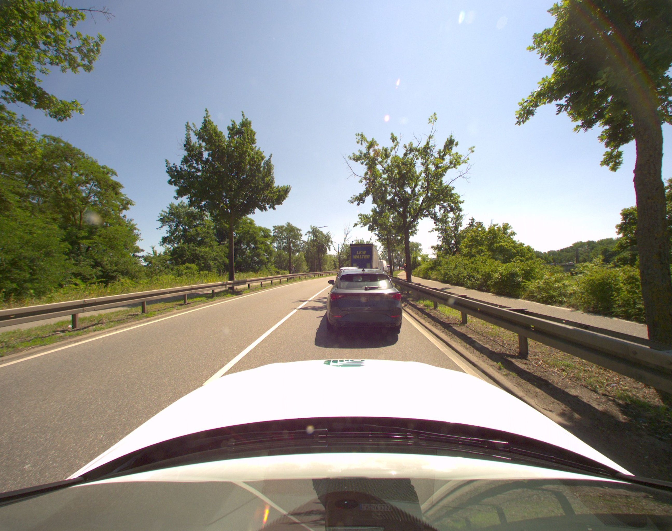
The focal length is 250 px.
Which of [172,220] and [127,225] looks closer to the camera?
[127,225]

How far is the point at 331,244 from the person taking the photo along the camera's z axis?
40.9 m

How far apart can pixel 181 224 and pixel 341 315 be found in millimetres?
32705

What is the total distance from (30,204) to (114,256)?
901 centimetres

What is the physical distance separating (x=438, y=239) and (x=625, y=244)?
1310 centimetres

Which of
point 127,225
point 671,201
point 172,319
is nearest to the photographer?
point 172,319

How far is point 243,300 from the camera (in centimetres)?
1158

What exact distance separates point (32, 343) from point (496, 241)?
21.6 metres

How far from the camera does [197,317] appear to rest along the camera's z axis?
764 centimetres

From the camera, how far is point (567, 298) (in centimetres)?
741

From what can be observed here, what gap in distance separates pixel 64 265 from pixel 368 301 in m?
17.5

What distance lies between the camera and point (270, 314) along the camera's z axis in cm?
799

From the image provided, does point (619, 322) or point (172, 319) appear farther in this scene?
point (172, 319)

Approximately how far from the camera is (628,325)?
17.0 feet

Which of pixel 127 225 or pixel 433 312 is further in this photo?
pixel 127 225

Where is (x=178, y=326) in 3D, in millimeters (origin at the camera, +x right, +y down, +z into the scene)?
(-4280, 1610, 6621)

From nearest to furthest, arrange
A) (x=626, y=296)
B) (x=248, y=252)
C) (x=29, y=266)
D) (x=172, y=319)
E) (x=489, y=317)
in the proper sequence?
(x=489, y=317)
(x=626, y=296)
(x=172, y=319)
(x=29, y=266)
(x=248, y=252)

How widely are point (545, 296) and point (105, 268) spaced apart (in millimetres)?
26609

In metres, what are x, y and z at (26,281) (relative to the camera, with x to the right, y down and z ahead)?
(-15.82, 0.88, 12.64)

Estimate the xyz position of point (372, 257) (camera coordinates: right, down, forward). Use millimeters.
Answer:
(3526, -735, 28063)

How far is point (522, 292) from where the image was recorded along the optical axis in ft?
30.5

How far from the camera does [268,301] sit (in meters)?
10.8

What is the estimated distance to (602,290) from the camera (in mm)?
6448
